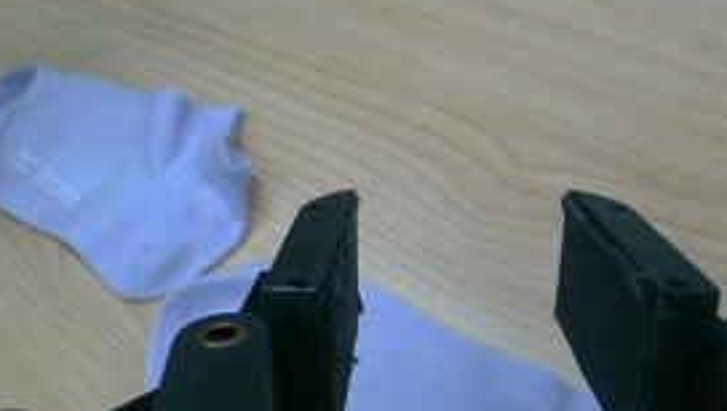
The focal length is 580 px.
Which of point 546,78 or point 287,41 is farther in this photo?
point 287,41

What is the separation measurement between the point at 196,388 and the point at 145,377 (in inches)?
6.09

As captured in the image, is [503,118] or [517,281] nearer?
[517,281]

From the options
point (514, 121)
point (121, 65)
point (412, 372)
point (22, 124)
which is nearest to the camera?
point (412, 372)

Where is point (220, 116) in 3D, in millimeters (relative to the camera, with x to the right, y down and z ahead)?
(-63, -40, 266)

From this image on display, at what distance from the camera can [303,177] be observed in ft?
0.79

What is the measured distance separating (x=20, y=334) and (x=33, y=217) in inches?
2.21

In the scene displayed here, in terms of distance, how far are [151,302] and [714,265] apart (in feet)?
0.64

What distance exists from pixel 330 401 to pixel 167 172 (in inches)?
7.79

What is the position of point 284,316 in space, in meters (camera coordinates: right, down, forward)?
(-0.010, 0.014, 0.073)

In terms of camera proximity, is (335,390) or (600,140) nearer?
(335,390)

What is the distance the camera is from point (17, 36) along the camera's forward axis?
1.217 feet

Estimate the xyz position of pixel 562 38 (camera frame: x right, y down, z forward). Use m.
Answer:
(0.092, -0.077, 0.259)

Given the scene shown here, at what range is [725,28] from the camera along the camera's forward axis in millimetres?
240

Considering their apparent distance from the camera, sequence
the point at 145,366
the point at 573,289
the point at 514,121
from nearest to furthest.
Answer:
the point at 573,289
the point at 145,366
the point at 514,121

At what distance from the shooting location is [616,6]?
10.42 inches

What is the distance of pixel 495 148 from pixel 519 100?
29mm

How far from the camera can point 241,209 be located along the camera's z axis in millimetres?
234

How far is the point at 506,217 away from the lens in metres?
0.21

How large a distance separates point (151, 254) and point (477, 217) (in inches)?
4.92

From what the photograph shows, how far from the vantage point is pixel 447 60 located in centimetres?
26.7

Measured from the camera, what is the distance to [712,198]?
0.19m

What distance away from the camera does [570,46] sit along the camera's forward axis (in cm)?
25.5
